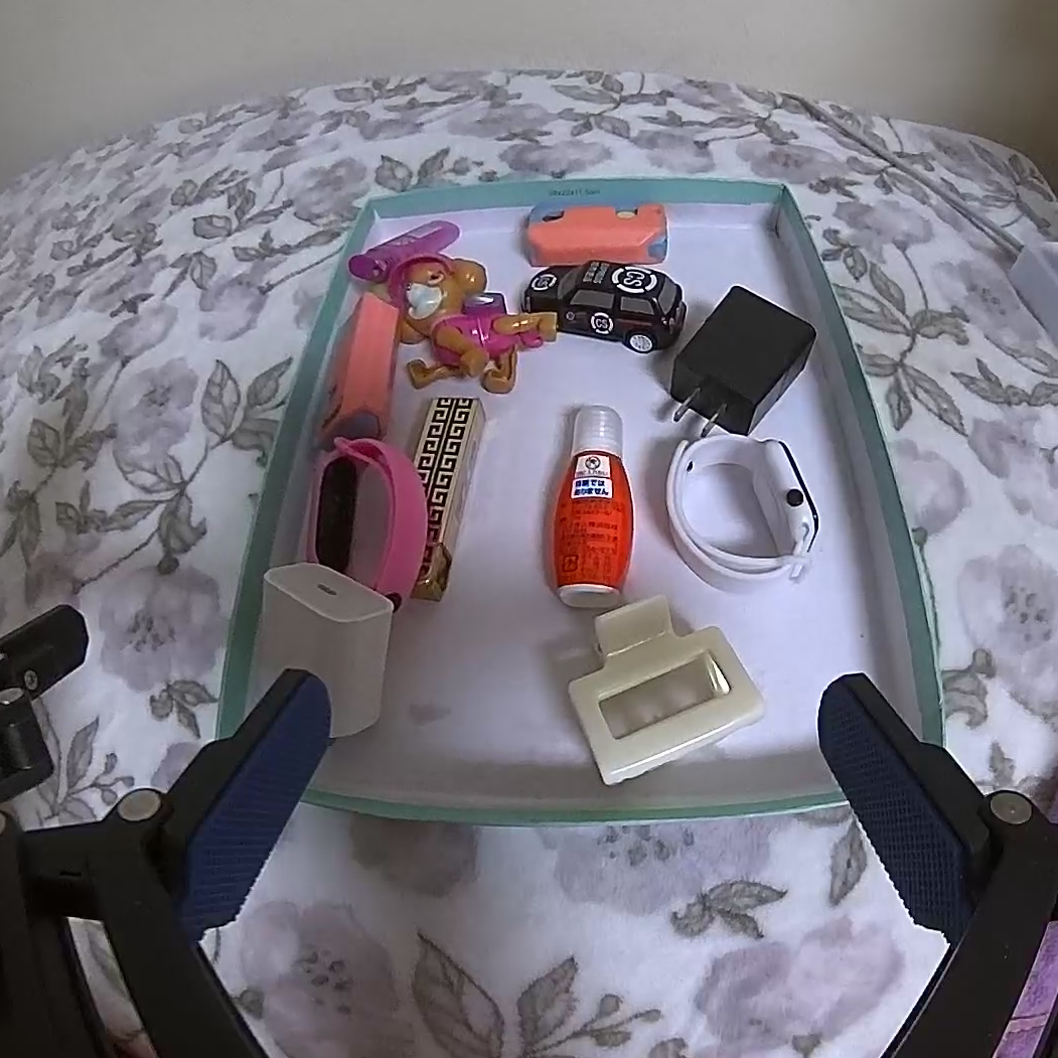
The orange bottle measures 26 mm across.
The white smartwatch measures 48 mm across.
From where the picture was taken, the orange bottle is about 207 mm away.
The nearer to the camera, of the gold patterned box and the white smartwatch, is the white smartwatch.
Seen from the camera, the white power strip lies at a depth of 262 mm.
